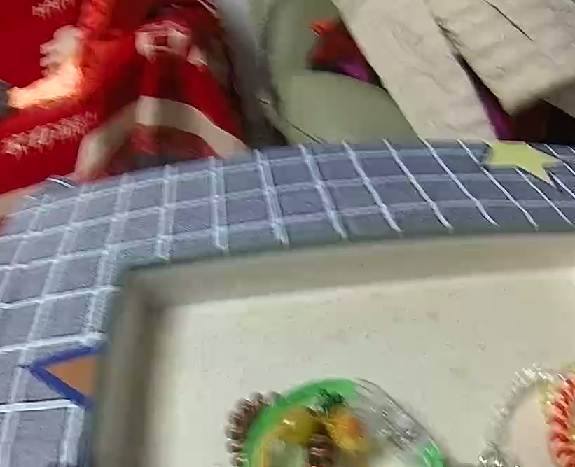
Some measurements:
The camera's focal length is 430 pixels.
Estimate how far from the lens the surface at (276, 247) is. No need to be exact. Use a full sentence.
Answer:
The surface at (276, 247) lies at roughly 22 centimetres from the camera.
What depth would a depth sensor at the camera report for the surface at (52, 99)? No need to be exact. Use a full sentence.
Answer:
The surface at (52, 99) lies at roughly 104 centimetres from the camera.
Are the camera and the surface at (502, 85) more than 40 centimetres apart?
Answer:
Yes
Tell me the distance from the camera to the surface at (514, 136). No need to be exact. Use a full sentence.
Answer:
The surface at (514, 136) sits 60 centimetres from the camera.
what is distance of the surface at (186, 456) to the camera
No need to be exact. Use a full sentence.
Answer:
The camera sees the surface at (186, 456) at a depth of 16 centimetres.
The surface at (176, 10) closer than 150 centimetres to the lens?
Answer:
Yes
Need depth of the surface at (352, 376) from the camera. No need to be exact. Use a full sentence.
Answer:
The image puts the surface at (352, 376) at a depth of 19 centimetres.
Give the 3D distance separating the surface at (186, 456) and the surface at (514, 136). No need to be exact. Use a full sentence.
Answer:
The distance of the surface at (186, 456) from the surface at (514, 136) is about 64 centimetres.
